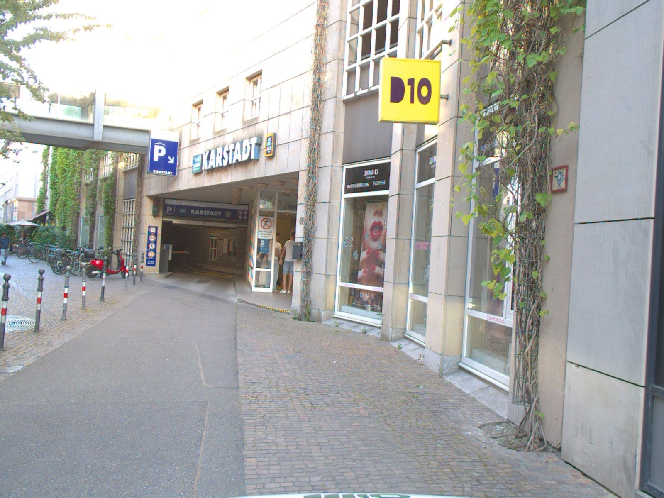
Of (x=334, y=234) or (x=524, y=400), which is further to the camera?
(x=334, y=234)

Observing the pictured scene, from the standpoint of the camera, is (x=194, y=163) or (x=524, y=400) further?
(x=194, y=163)

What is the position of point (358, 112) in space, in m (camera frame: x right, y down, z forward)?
(0.55, -2.74, 14.15)

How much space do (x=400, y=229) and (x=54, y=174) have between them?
4481 cm

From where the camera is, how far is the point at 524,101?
5832mm

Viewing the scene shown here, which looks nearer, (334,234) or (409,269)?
(409,269)

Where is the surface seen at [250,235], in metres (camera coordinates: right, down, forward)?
(-3.16, -0.48, 26.12)

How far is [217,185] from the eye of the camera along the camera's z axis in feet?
68.1

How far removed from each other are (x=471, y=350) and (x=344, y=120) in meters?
7.29

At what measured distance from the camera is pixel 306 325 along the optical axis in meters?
13.7

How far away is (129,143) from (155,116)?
282 cm

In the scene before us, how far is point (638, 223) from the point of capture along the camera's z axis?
4431 mm

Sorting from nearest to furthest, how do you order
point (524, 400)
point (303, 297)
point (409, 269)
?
point (524, 400)
point (409, 269)
point (303, 297)

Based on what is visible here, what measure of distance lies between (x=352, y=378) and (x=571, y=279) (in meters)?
3.43

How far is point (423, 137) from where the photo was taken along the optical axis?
453 inches

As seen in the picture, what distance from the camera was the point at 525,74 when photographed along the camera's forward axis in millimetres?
5807

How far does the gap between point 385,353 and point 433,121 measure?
138 inches

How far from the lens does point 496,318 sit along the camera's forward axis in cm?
779

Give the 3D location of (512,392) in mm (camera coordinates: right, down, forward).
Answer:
(1902, 1442, 7112)

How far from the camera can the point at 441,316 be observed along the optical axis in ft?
29.4

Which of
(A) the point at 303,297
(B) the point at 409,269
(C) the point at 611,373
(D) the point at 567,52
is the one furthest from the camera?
(A) the point at 303,297

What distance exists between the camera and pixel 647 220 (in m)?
4.34

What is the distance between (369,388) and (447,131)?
356 cm
